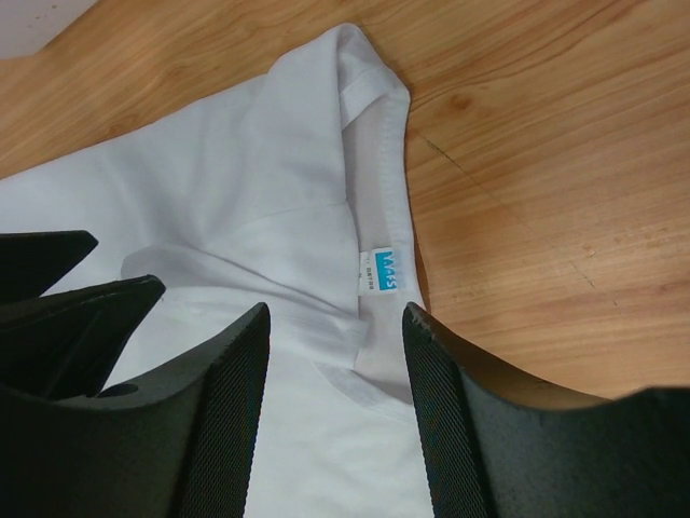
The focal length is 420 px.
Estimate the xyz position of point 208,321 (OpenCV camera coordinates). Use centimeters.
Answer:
(-8.5, 4.1, 27.0)

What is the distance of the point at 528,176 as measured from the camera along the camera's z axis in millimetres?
199

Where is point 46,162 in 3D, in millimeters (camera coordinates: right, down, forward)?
(-217, -70, 305)

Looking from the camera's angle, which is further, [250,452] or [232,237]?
[232,237]

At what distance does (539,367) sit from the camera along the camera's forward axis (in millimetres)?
217

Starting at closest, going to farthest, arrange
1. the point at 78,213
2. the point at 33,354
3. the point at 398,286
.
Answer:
the point at 33,354 → the point at 398,286 → the point at 78,213

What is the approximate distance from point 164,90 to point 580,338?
10.87 inches

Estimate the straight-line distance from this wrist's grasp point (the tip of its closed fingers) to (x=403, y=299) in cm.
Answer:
8.7

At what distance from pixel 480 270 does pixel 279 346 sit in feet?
0.41

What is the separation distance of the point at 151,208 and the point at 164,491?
246 millimetres

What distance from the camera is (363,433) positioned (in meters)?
0.26

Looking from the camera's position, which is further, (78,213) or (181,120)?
(78,213)

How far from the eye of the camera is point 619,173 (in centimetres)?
18.6

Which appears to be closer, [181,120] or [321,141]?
[321,141]

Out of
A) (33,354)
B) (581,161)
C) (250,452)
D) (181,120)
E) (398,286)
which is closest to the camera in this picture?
(250,452)

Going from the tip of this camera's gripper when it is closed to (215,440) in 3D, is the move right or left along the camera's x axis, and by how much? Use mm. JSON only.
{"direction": "left", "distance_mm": 25}

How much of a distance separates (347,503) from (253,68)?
0.926 ft

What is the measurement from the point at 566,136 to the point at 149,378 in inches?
7.65

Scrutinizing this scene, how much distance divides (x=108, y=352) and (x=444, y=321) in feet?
0.56

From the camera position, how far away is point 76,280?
322 millimetres

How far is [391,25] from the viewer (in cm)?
20.4

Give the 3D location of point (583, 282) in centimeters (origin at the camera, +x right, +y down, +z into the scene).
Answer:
(11.8, 1.2, 20.1)

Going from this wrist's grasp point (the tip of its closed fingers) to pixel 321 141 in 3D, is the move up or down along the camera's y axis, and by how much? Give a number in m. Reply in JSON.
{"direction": "up", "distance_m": 0.078}

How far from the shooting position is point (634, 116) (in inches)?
7.05

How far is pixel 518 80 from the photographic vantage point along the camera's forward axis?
0.627ft

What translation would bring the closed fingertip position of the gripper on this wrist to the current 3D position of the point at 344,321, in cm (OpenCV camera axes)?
(0.4, 1.7, 9.5)

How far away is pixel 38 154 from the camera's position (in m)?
0.31
